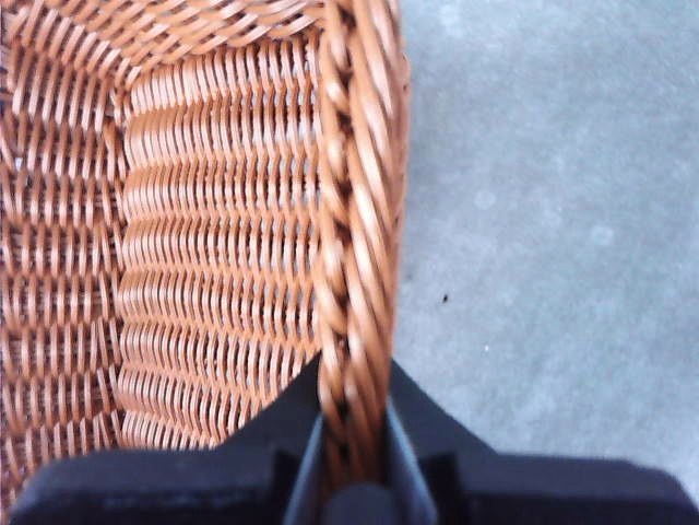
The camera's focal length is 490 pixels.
[request] Less than 20 cm between the lens and pixel (x=374, y=324)? (Y/N)
[reply] Y
[request] Give the 3D distance separating pixel (x=294, y=158) and pixel (x=584, y=43).
[reply] 18.0 cm
[request] What's the z-distance of pixel (x=294, y=158) from the camera?
[reply] 19.8 cm
[request] What's the as-the-crow-flies distance from pixel (x=127, y=178) to pixel (x=547, y=440)?
[reply] 25.1 cm
[request] What's the straight distance from pixel (x=28, y=136) over to pixel (x=374, y=324)?
[reply] 22.9 cm
